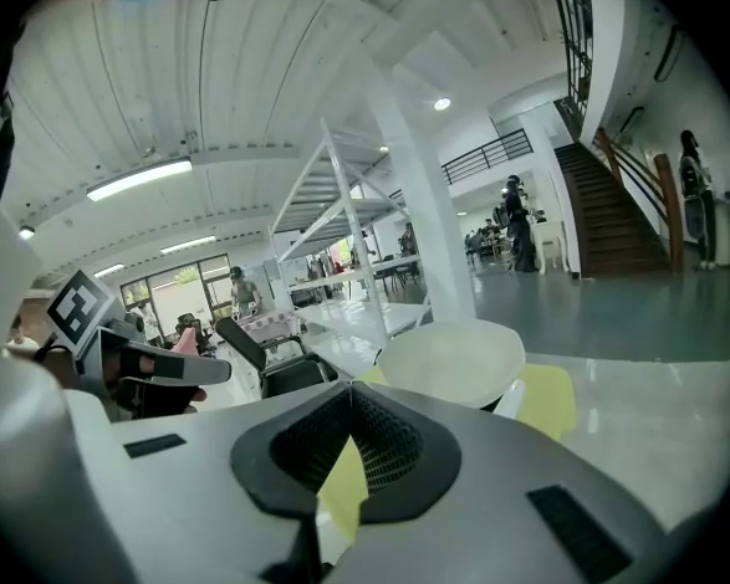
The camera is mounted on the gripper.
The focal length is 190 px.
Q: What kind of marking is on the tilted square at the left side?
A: It has a blocky black-and-white pattern, like a fiducial marker.
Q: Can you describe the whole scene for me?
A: This is a wide fisheye view of a bright indoor workspace with a high white ceiling, a white shelving frame and a pillar near the middle. A pale round object and a black office chair sit just beyond the grey device in the foreground. Farther back there are people or figures, large windows on the left and a dark staircase on the right.
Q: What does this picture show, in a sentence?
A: It shows a fisheye view over a grey device into a large white room with shelving, a black chair, a pillar and a staircase.
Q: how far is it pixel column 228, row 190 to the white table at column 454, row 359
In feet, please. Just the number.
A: 12.1
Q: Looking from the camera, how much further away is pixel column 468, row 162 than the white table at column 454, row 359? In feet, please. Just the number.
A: 14.0
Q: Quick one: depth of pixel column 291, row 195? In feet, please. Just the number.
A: 4.9
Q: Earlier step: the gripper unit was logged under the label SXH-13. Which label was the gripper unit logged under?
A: The gripper unit was logged under SXH-13.
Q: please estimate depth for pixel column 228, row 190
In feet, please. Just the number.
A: 8.0
